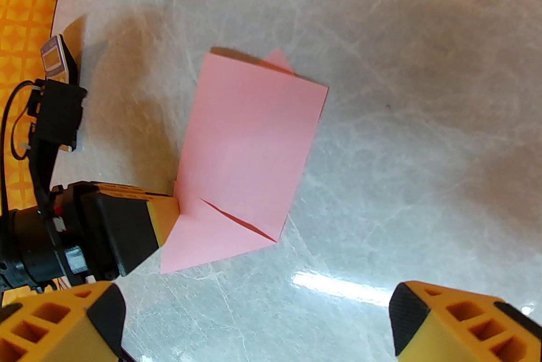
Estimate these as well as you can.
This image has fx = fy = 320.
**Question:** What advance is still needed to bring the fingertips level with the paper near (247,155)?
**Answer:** ~0.114 metres

